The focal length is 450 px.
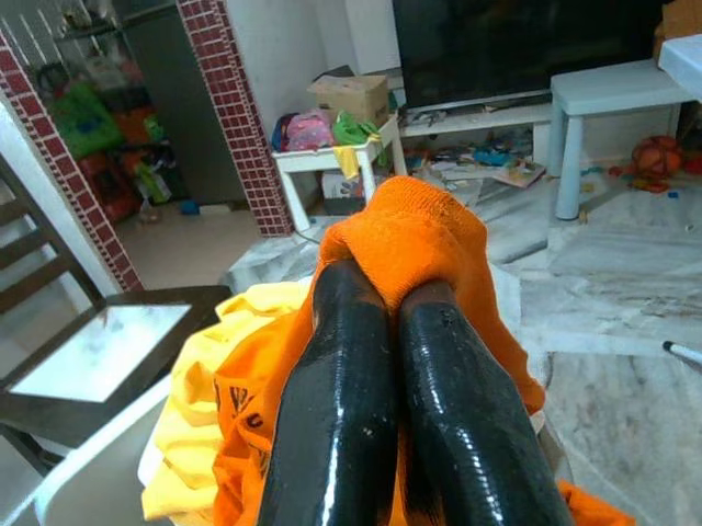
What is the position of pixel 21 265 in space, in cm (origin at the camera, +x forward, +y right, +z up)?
(102.9, -77.6, -0.8)

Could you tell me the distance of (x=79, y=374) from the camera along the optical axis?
865mm

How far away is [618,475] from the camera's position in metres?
0.888

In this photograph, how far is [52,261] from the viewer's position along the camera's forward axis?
1.031 meters

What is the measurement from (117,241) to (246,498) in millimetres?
1170

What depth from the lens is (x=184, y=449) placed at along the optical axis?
0.356 metres

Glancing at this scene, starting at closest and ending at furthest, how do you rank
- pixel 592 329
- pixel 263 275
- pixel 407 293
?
pixel 407 293, pixel 592 329, pixel 263 275

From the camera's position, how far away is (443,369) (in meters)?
0.061

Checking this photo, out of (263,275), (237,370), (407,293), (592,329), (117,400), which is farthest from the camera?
(263,275)

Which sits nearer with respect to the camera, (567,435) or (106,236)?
(567,435)

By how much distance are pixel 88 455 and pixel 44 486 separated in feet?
0.133

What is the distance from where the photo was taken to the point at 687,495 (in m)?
0.837

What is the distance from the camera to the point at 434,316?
6.9 centimetres

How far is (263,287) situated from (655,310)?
1.217 m

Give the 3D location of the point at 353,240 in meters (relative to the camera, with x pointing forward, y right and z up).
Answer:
(0.089, 0.000, 0.004)

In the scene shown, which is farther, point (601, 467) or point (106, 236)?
point (106, 236)

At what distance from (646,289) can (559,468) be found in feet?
3.981

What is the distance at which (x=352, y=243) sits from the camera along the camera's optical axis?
0.290ft

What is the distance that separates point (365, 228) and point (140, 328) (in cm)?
98.8

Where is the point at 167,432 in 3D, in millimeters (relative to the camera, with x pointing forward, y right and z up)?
(377, -158, -146)

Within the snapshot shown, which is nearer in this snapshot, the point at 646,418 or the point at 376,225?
the point at 376,225

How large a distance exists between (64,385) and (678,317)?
1.507 m

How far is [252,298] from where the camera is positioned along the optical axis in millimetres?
485
